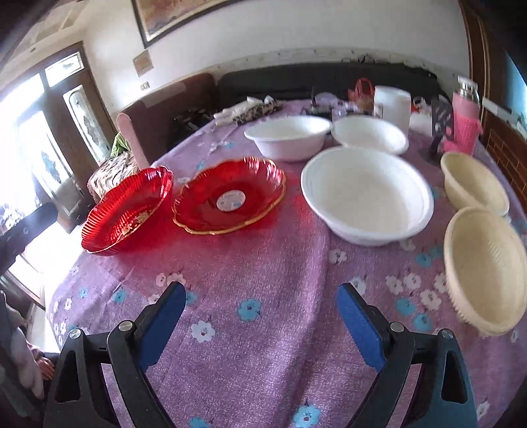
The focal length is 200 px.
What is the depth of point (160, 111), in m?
1.133
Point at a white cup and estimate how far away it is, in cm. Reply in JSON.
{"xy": [392, 103], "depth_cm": 27.5}
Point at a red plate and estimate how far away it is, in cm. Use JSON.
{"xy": [235, 194], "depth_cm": 30.0}
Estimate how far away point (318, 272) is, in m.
0.189
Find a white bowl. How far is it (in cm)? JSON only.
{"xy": [291, 139], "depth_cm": 25.9}
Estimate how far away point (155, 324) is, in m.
0.072
